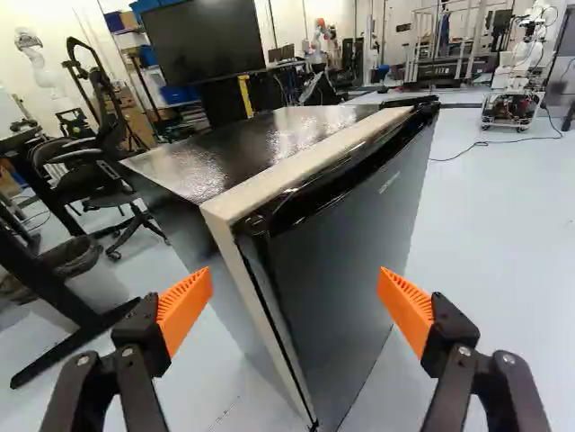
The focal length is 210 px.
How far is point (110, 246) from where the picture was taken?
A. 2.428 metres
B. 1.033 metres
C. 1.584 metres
C
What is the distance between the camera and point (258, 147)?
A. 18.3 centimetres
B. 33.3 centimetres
B
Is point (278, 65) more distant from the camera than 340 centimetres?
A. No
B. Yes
B
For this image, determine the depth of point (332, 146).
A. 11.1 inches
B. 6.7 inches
A
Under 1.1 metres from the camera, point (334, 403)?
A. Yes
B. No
A
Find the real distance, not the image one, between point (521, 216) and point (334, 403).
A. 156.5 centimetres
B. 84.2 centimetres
A
